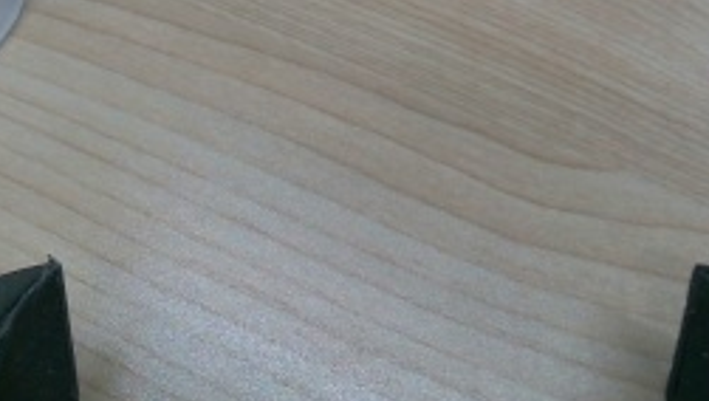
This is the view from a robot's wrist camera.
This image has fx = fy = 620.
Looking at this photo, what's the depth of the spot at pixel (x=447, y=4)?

Roughly 14.2 centimetres.

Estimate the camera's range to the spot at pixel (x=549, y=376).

Roughly 10.0 centimetres.

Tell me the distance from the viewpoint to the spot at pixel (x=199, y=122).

Roughly 12.1 centimetres.

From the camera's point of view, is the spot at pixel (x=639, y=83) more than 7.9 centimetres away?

Yes.

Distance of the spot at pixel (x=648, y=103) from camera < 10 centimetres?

No.

